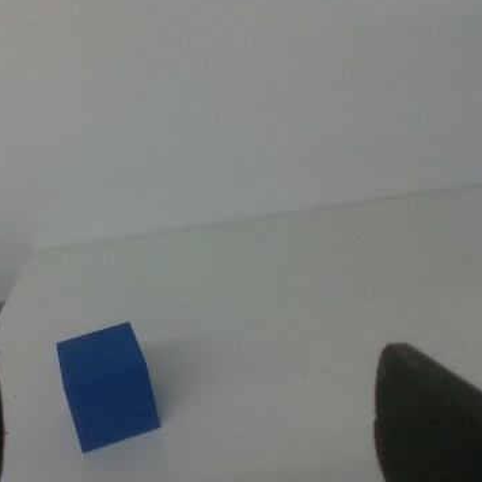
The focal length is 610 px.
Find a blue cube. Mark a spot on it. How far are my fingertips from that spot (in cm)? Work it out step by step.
Where the fingertips would meet: pixel (194, 388), depth ≈ 11.9 cm
Blue cube: pixel (107, 384), depth ≈ 35.8 cm
Ahead = object depth - fingertip depth = 35.8 - 11.9 = 23.9 cm
Right of the fingertips ≈ -4.3 cm
Down from the fingertips ≈ 5.6 cm
Distance = sqrt(ahead^2 + right^2 + down^2) = sqrt(23.9^2 + (-4.3)^2 + 5.6^2) = 24.9 cm
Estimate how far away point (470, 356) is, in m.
0.396
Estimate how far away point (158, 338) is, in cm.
47.7
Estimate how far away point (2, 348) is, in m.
0.503
